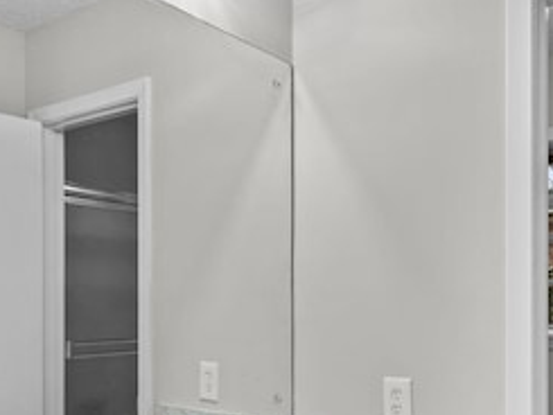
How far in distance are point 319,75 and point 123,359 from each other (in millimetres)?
945

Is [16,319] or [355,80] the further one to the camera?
[355,80]

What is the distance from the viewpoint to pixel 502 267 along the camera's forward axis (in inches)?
62.6

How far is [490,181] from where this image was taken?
164 cm

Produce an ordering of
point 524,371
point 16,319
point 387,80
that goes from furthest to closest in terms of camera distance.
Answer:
1. point 387,80
2. point 524,371
3. point 16,319

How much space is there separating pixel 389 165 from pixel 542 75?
400 millimetres

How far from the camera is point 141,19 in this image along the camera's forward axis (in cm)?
158

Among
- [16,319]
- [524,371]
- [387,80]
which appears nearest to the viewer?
[16,319]

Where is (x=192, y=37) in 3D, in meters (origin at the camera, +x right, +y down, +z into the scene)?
(-0.20, -0.39, 1.72)

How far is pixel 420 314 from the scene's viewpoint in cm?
170

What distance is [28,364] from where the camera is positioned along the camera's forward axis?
1255mm

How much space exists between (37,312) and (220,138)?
709 mm

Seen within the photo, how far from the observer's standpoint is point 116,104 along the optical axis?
4.99 ft

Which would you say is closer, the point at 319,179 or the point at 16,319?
the point at 16,319

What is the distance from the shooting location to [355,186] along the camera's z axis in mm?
1848

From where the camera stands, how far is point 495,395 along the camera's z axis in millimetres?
1565

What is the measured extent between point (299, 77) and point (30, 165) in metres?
0.91

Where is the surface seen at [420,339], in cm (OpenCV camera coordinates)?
(36, 33, 169)

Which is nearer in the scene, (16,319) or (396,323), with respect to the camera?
(16,319)

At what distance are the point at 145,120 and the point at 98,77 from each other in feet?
0.53

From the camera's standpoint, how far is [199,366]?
167cm

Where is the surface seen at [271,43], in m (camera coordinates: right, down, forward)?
(-0.01, -0.43, 1.95)

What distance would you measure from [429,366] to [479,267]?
0.88 feet
